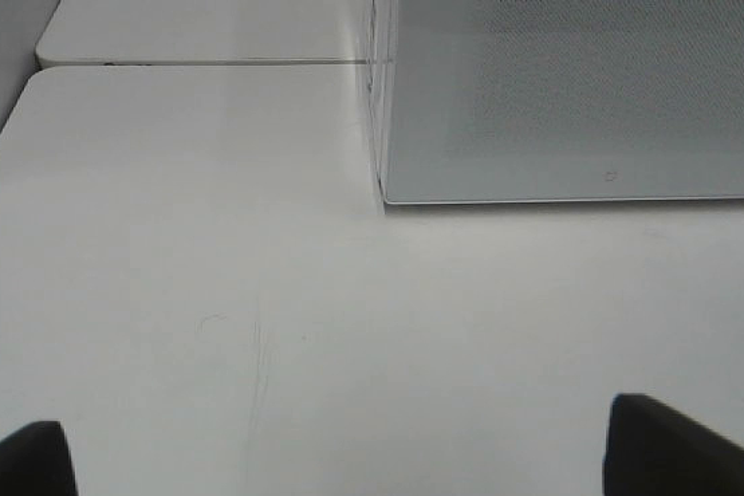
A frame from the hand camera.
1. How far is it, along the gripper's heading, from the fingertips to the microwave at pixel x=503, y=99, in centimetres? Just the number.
37.2
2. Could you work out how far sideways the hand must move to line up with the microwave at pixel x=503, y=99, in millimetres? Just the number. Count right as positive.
+116
